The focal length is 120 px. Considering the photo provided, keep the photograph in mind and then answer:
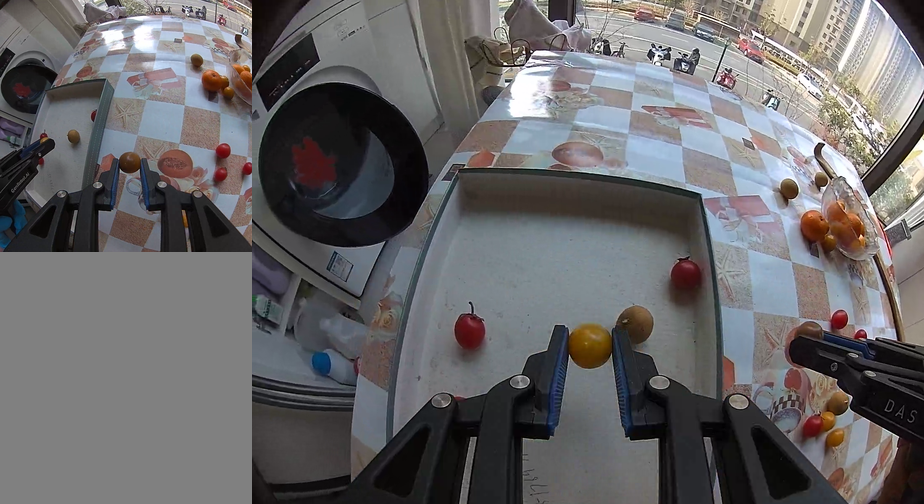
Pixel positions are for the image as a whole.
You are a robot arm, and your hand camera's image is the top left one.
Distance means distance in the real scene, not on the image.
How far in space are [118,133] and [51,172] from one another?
184 mm

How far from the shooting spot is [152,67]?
22.0 cm

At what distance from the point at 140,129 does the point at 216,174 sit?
0.138m

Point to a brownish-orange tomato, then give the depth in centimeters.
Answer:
(130, 162), 10.5 centimeters

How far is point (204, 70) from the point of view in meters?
0.182

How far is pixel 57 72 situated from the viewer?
2.873 feet

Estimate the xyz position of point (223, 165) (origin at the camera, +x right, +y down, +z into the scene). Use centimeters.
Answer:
(14.8, 5.7, 12.7)

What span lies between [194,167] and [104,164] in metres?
0.143

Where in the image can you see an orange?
(211, 80)

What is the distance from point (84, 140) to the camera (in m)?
0.213

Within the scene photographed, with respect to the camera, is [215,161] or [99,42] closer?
[215,161]

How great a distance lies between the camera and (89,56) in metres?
0.307

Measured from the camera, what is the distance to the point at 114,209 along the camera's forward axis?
160 millimetres

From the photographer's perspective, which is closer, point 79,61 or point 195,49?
point 195,49

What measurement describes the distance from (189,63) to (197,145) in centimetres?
16.6

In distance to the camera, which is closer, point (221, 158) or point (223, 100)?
point (221, 158)

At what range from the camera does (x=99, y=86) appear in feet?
0.732

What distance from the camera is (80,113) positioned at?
237mm

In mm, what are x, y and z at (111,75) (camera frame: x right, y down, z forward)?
(-32, -112, 246)
